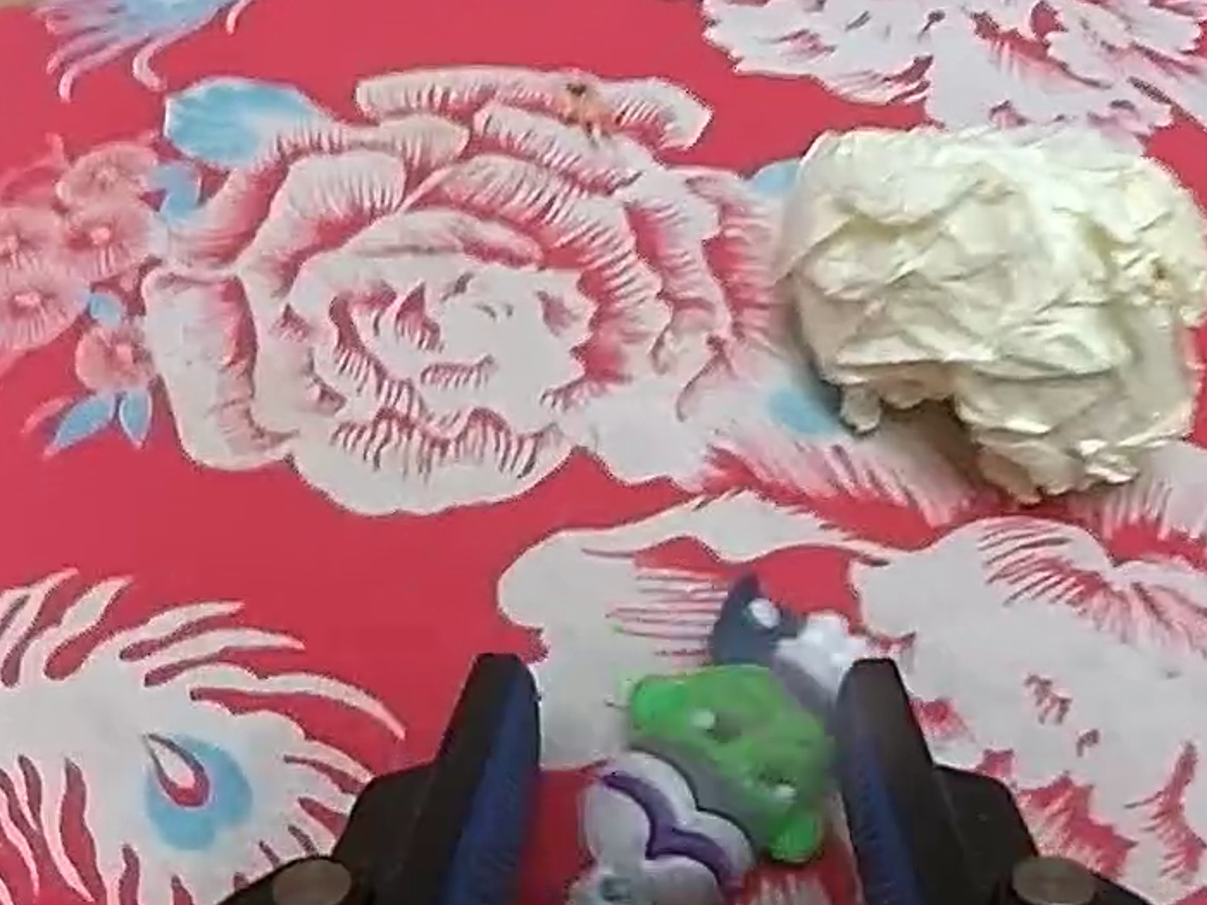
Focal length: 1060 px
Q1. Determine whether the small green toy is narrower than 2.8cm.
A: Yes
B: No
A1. A

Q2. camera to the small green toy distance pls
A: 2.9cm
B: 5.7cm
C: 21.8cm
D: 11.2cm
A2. D

